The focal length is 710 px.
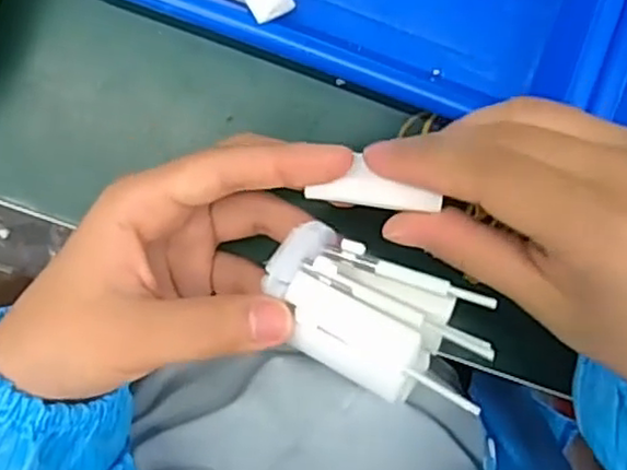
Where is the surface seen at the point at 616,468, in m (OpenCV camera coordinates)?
(0.109, 0.083, 0.272)

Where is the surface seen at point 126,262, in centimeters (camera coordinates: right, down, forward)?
(-6.5, 0.9, 24.2)

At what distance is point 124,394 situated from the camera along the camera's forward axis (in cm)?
29.1

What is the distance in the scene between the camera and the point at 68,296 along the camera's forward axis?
0.795 ft

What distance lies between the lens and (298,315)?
23.6 cm

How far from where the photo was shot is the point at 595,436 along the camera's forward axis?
0.276 metres

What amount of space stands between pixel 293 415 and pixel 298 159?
199 mm

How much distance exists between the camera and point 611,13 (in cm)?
31.0

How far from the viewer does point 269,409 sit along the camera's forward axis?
393mm

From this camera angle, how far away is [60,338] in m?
0.242

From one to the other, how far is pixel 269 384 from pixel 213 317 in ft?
0.581

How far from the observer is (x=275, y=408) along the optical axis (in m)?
0.393

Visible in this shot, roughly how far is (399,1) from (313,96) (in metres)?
0.060

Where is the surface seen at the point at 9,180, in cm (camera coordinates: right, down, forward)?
(-13.8, -2.5, 31.4)

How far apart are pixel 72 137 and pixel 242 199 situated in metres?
0.096

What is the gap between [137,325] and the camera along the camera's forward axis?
232 mm
